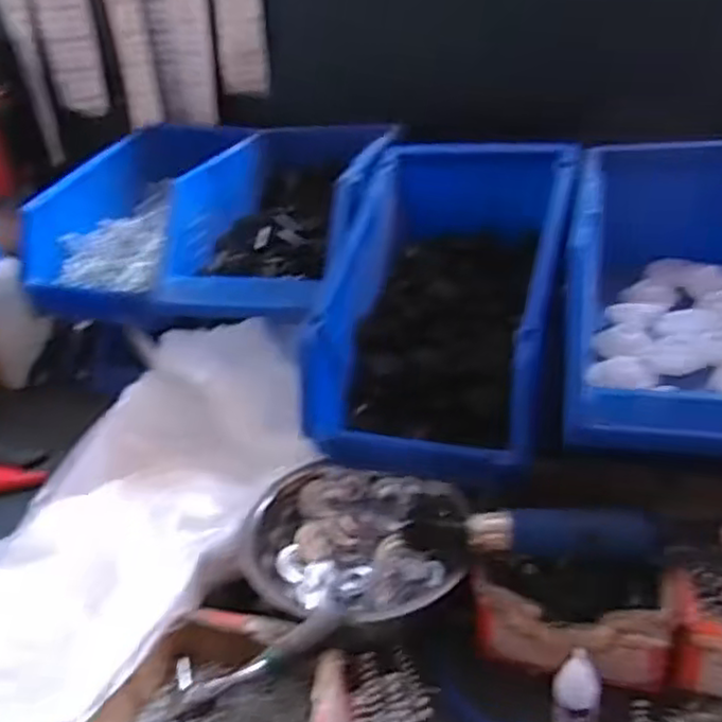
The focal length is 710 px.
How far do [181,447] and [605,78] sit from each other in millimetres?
735

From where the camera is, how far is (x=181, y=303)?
0.703m

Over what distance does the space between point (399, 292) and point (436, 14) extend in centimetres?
48.4

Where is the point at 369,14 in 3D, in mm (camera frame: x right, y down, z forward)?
(11, -463, 947)

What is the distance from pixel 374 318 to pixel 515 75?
20.18 inches

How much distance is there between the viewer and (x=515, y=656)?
51.0cm

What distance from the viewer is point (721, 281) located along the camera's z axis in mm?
663

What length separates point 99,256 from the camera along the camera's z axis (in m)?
0.908

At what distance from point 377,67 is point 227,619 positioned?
783mm

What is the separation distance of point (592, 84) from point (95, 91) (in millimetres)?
713

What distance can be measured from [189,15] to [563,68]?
515 mm

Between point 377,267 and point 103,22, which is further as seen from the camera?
point 103,22

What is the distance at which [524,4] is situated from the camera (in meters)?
0.955

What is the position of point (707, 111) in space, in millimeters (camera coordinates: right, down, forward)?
(437, -314, 905)

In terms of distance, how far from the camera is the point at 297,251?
2.637 feet

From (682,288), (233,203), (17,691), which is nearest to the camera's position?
(17,691)

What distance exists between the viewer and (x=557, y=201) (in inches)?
25.05

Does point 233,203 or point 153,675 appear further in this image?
point 233,203

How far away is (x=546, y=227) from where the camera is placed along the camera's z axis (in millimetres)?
630

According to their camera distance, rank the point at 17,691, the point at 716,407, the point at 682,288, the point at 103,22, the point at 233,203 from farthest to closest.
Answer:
the point at 103,22
the point at 233,203
the point at 682,288
the point at 17,691
the point at 716,407

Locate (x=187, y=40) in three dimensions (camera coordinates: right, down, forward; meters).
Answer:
(-0.239, -0.439, 0.968)

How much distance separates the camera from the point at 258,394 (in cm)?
74.0

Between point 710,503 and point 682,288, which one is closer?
point 710,503
